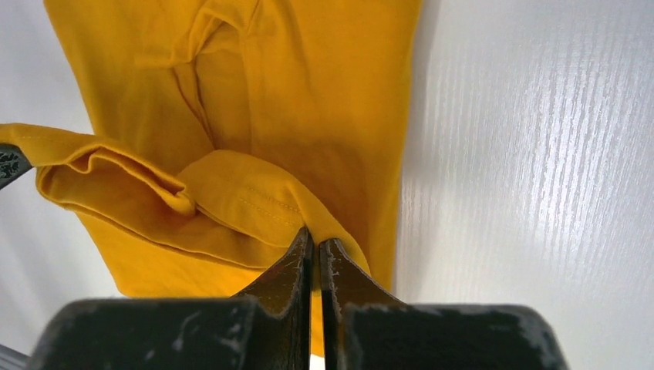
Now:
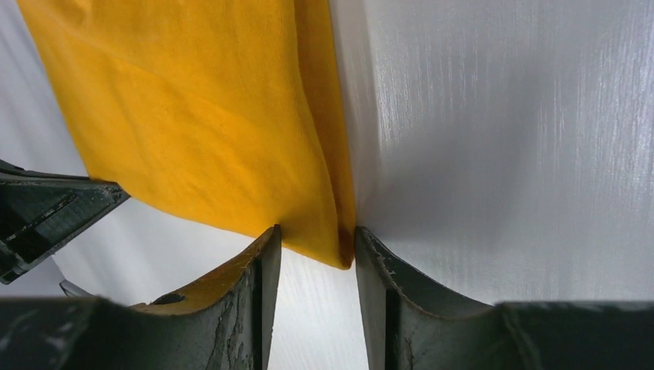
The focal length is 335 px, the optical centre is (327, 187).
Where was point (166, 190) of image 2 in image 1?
hidden
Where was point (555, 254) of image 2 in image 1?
out of view
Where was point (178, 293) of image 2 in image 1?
on the gripper
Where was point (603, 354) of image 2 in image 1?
on the gripper
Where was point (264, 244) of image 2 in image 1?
on the gripper
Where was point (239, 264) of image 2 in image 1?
on the gripper
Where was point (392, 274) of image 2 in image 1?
on the gripper
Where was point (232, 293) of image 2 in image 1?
on the gripper
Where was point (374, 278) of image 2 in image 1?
on the gripper
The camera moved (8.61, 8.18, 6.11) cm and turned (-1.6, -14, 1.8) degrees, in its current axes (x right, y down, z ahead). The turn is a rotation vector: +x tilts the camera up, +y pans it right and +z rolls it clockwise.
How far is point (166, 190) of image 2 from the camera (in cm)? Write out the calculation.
In image 1: hidden, so can't triangulate
Estimated depth ≈ 20.5 cm
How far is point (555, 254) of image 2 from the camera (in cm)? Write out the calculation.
In image 1: out of view, so can't triangulate
Estimated depth ≈ 10.6 cm
